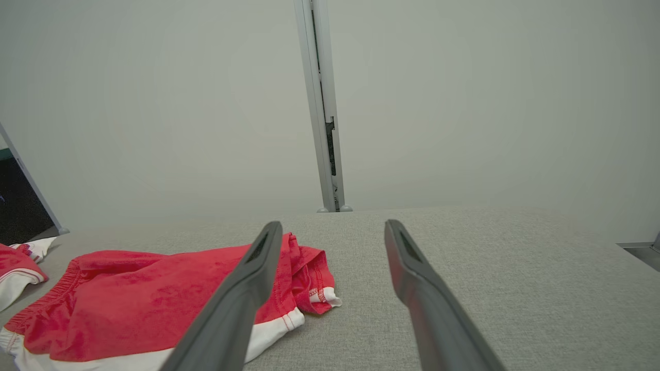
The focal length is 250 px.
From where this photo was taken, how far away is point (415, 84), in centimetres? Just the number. 60.9
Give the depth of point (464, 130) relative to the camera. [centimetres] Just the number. 64.0
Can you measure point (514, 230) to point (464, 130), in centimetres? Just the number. 37.9
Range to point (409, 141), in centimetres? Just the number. 66.8
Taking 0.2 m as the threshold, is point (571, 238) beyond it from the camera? yes
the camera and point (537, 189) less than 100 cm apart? yes
